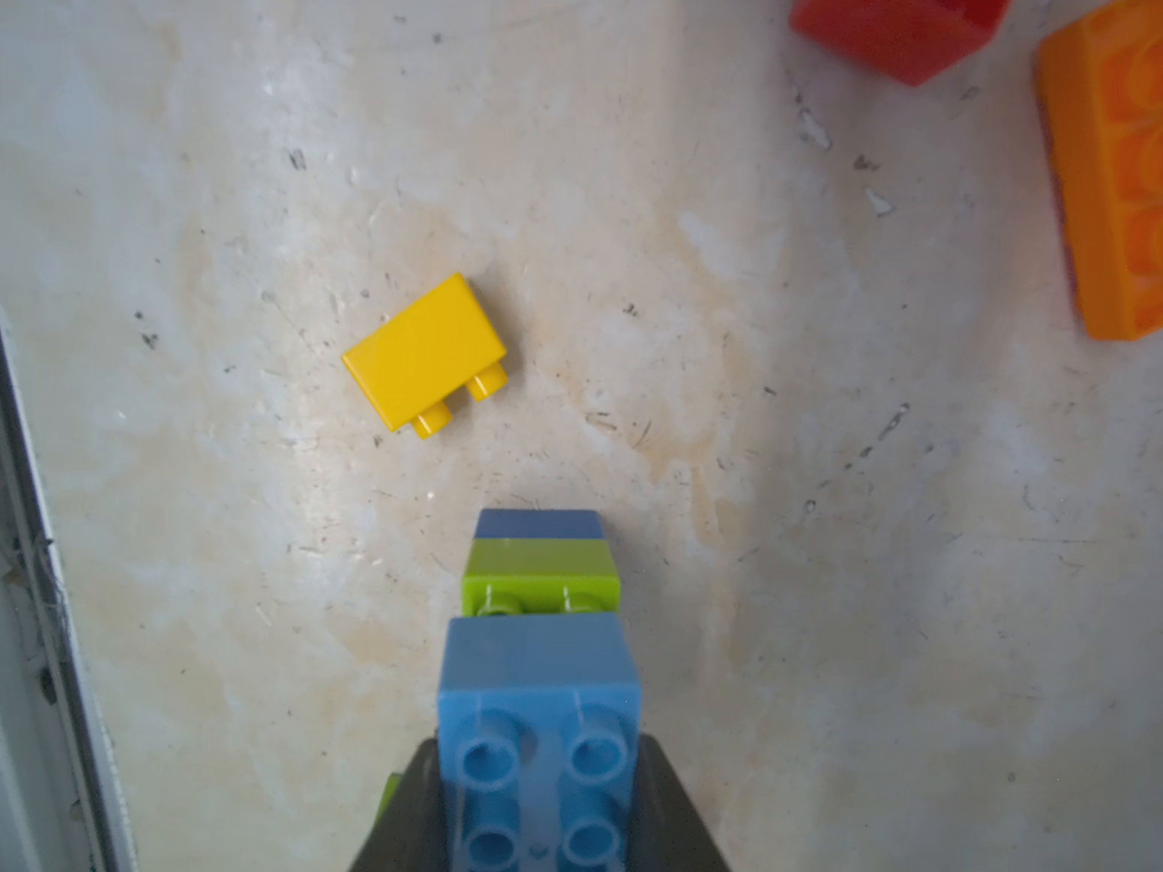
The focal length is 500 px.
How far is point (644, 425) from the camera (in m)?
0.129
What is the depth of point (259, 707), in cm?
14.8
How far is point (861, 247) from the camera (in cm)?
12.0
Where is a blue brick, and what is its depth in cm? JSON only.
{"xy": [539, 693], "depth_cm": 7.8}
